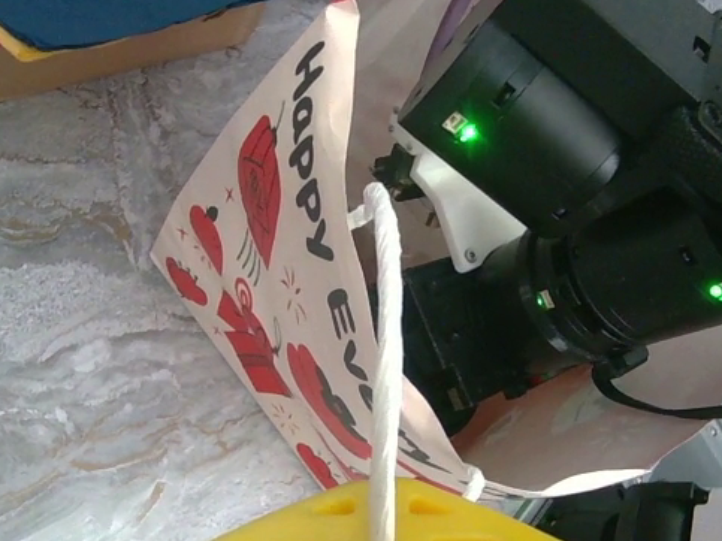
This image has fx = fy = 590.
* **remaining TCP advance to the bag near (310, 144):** 100 millimeters.
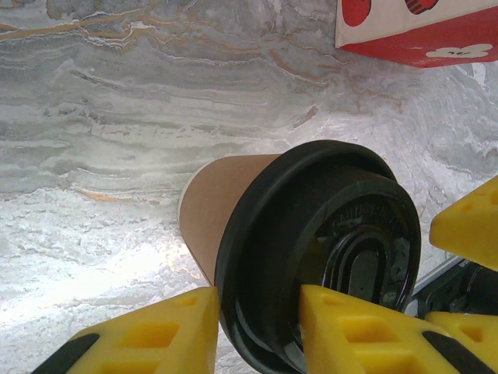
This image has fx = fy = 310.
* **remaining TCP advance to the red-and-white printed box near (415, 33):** 122 millimeters.
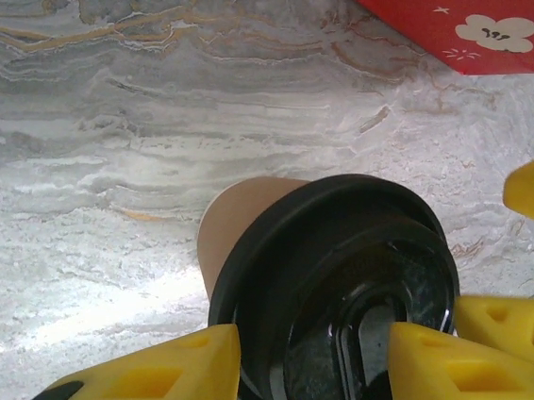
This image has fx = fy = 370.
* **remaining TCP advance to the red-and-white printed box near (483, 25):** 118 millimeters.
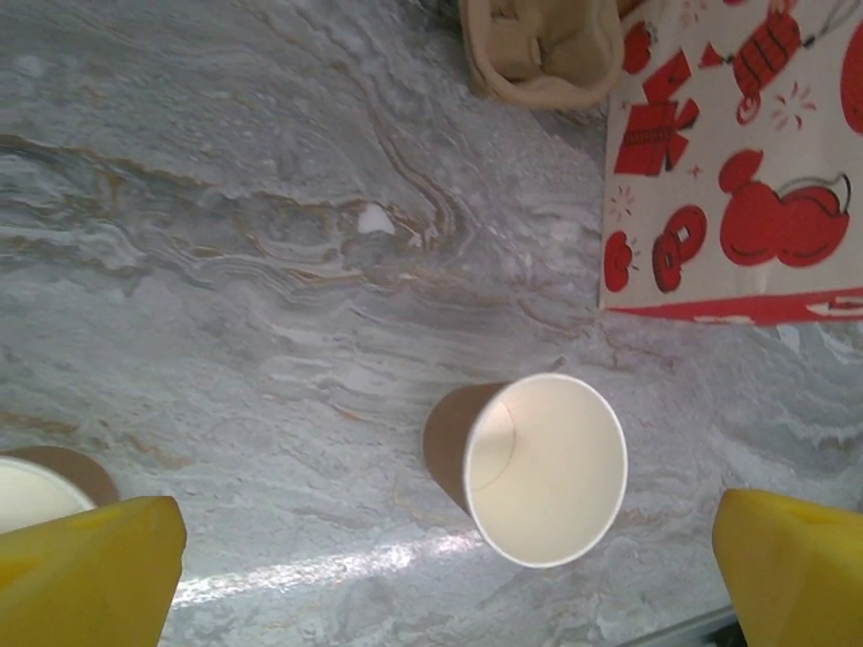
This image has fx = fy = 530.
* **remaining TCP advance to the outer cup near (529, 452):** 185 millimeters.
